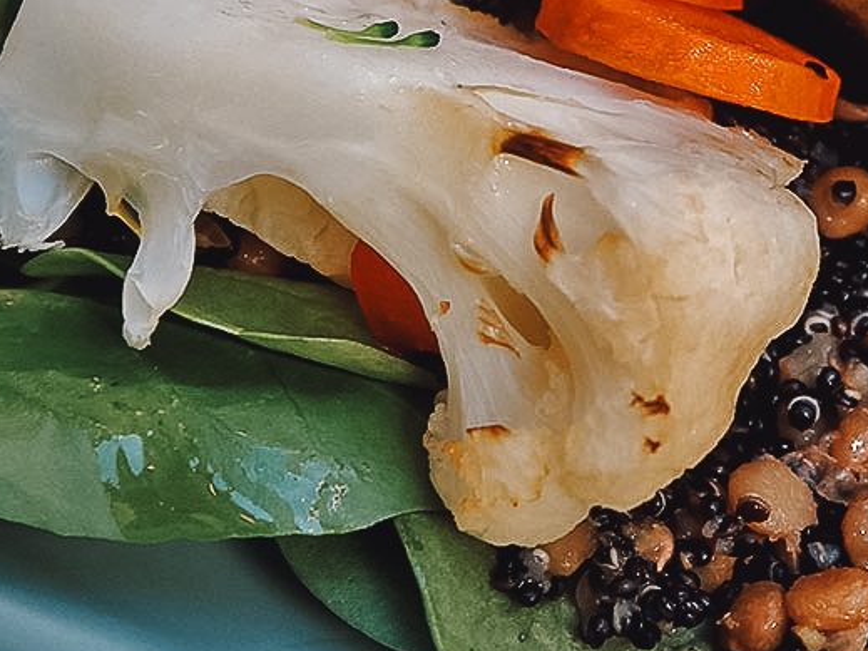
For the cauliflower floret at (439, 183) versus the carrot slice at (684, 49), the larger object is the cauliflower floret.
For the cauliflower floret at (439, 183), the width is 1.6 inches.
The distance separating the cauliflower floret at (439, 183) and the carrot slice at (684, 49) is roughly 1.1 inches.
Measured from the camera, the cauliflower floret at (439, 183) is 8.5 inches away.
